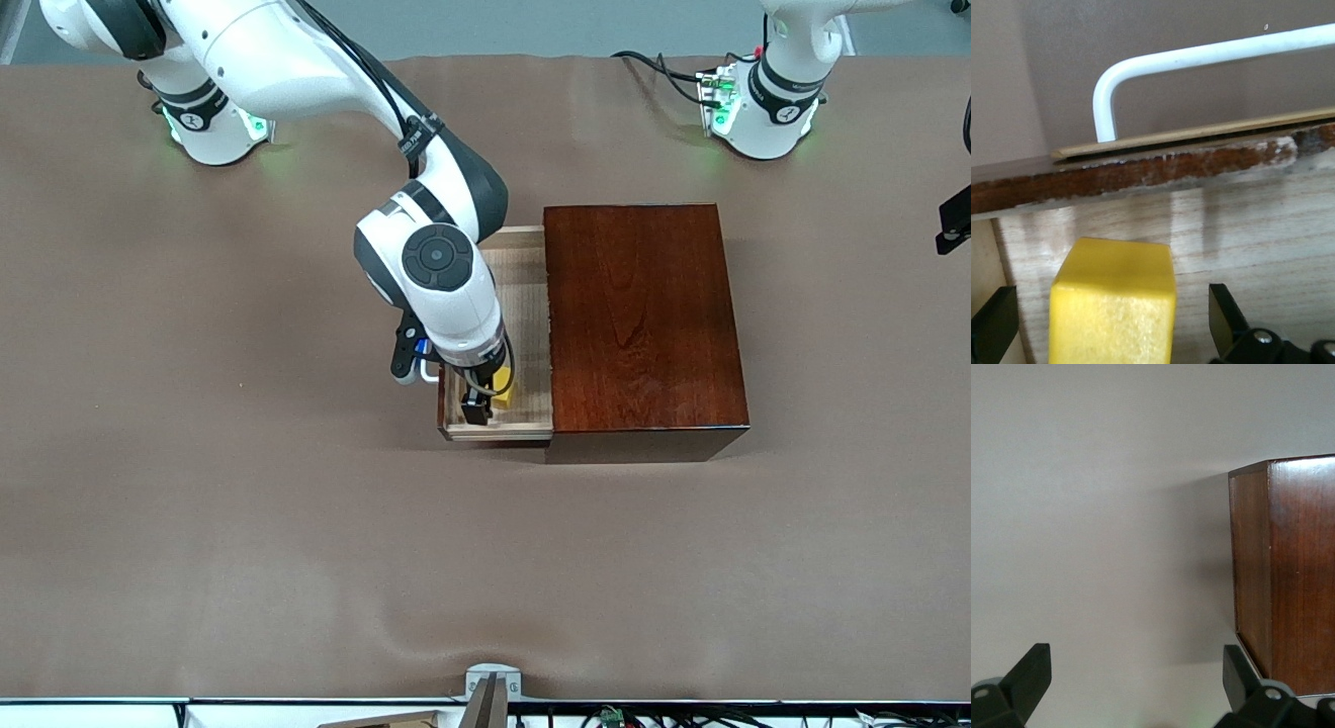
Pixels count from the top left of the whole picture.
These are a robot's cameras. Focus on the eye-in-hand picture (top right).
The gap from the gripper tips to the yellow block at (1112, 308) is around 5 centimetres.
